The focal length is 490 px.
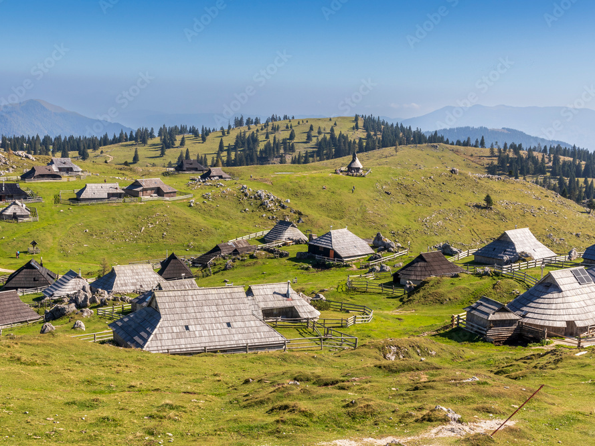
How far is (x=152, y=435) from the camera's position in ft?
58.6

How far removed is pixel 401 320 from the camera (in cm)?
4588

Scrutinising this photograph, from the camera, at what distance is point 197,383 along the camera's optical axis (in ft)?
84.8

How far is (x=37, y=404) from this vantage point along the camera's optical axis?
19629 mm

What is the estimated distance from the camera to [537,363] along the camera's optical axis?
99.1 feet

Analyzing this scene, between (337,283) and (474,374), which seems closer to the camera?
(474,374)

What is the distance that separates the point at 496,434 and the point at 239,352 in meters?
20.3

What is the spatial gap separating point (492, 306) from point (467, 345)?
3.96m

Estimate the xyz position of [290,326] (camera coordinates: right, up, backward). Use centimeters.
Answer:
(-64, -893, -4221)

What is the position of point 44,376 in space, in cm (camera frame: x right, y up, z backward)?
(-1245, -755, -2399)

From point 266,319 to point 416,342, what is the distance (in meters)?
14.1

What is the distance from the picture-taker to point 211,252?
253ft

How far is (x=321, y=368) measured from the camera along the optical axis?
30051 millimetres

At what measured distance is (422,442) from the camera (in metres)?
17.1

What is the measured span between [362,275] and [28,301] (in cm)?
3946

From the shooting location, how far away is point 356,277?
63.2 metres

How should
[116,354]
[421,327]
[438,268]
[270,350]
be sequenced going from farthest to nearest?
1. [438,268]
2. [421,327]
3. [270,350]
4. [116,354]

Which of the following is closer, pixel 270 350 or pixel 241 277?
pixel 270 350

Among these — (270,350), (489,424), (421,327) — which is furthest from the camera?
(421,327)

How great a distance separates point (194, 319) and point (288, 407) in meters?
16.1

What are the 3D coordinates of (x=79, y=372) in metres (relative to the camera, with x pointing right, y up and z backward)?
(-11.35, -7.81, -25.40)

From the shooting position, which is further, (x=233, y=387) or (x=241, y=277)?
(x=241, y=277)

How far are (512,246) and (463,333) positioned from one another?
32.7 metres
